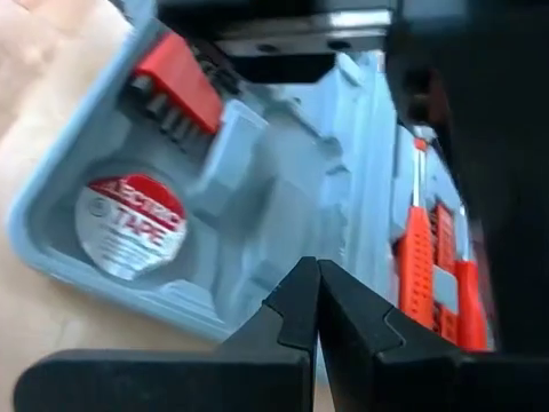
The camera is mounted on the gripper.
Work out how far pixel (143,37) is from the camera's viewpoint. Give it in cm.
11.5
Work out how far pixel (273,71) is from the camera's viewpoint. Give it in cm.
12.5
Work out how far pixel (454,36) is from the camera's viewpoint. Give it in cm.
6.2
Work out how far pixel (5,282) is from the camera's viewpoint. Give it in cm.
10.0
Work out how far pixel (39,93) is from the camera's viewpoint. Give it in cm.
12.1
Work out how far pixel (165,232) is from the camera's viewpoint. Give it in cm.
10.9
